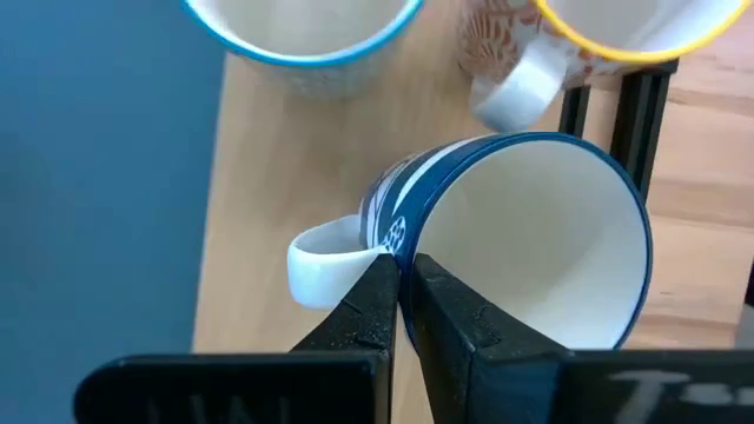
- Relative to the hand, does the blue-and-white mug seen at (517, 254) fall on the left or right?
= right
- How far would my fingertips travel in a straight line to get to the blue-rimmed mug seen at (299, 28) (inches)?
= 6.8
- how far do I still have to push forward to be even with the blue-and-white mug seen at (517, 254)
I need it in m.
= 0.029
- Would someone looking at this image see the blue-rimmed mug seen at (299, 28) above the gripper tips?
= yes
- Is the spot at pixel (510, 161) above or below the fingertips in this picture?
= above
